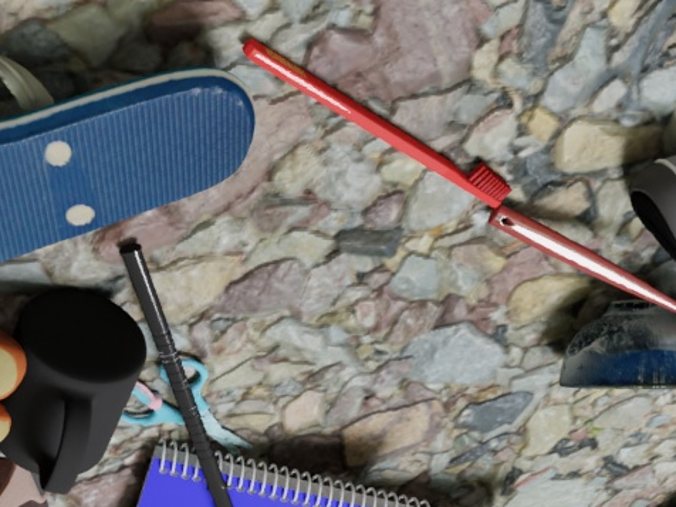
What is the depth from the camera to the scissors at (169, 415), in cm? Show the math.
Edge pixels: (121, 415), (251, 447)
Real size parallel to the image plane ≈ 9.3 cm
Apparent size = sqrt((251 - 121)^2 + (447 - 415)^2) = 134 px
Focal length ≈ 1300 px
Depth = focal length * real size / apparent size = 1300 * 9.3 / 134 = 90.2 cm
